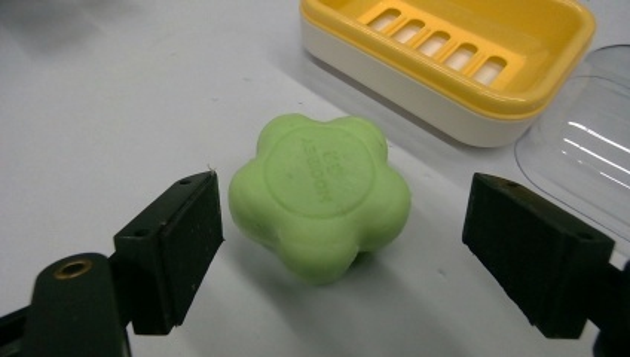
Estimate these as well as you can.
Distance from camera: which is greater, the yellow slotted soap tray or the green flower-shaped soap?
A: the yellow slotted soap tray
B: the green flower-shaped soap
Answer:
A: the yellow slotted soap tray
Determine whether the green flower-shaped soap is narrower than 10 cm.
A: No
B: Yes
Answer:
B: Yes
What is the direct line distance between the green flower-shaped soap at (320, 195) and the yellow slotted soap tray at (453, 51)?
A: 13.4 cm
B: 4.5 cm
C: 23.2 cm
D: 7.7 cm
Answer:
A: 13.4 cm
